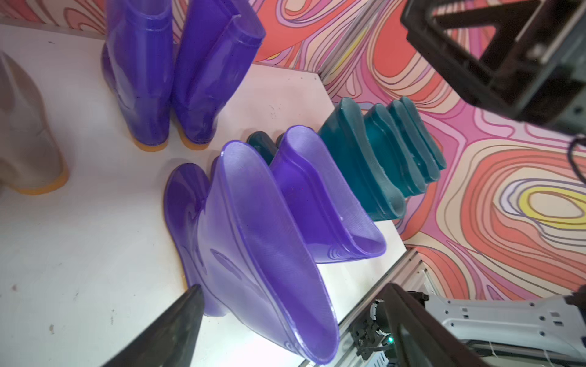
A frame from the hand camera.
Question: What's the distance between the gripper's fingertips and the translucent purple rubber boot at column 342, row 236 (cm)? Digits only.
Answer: 11.9

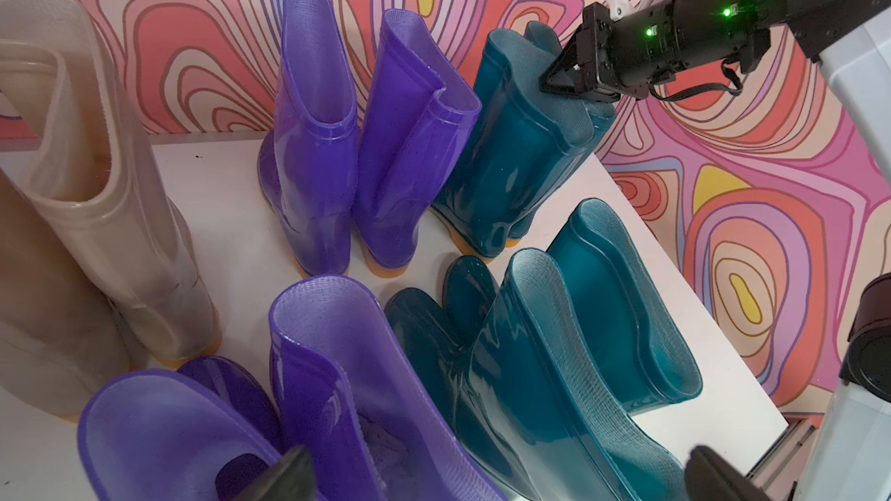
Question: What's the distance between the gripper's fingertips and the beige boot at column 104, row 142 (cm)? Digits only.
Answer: 27.1

